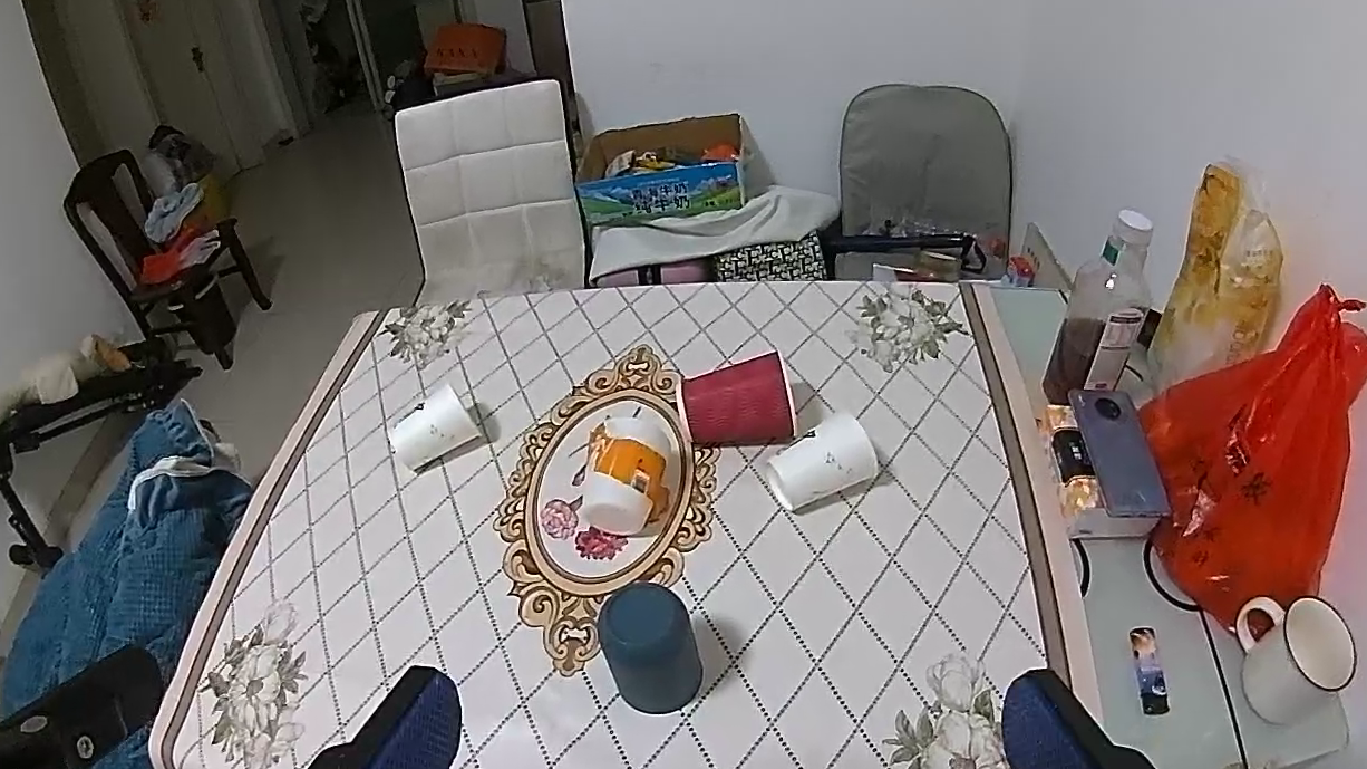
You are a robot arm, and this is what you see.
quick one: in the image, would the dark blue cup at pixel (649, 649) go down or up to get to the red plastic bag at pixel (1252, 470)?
Up
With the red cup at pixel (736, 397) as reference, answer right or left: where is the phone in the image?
Right
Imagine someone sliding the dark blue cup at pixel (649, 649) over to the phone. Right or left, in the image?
Right
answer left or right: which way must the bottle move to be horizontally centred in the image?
Left
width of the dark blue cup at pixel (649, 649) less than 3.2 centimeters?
No
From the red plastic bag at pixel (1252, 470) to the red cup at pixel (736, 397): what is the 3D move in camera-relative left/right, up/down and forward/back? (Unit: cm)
Left by 42.4 centimeters, up by 6.9 centimeters and forward by 19.7 centimeters
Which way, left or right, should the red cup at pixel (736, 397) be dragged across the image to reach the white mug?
Right
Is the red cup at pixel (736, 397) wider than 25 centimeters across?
No
